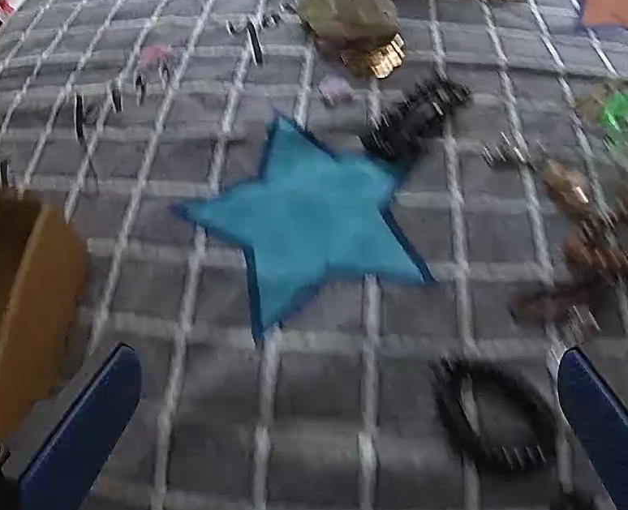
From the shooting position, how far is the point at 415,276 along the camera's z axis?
0.23 meters

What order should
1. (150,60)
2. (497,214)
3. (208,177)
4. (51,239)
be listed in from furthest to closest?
1. (150,60)
2. (208,177)
3. (497,214)
4. (51,239)

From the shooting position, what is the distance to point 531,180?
10.00 inches

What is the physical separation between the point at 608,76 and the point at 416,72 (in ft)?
0.47

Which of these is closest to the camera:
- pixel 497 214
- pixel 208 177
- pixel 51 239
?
pixel 51 239

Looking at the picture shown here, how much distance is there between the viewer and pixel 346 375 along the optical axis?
0.21 metres

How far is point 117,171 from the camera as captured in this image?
0.892 feet

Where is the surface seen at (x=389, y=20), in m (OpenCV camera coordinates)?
(0.050, -0.157, 0.307)

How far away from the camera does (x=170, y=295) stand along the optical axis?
234 millimetres

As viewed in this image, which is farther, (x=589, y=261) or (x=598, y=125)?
(x=598, y=125)

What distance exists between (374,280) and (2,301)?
19.7cm

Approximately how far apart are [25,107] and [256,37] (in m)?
0.18

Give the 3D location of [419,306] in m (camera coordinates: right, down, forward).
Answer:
(0.048, 0.024, 0.225)

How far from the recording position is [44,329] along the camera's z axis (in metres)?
0.20

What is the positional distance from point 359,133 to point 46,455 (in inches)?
9.40

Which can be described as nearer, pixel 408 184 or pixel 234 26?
pixel 408 184

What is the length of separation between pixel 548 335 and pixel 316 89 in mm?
194

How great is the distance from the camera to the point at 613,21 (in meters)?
0.33

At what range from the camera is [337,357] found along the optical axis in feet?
0.71

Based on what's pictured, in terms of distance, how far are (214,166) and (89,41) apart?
7.10 inches

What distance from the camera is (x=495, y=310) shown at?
22.1cm

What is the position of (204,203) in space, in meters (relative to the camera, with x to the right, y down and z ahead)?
(-0.058, -0.027, 0.258)

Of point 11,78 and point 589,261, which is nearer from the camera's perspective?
point 589,261
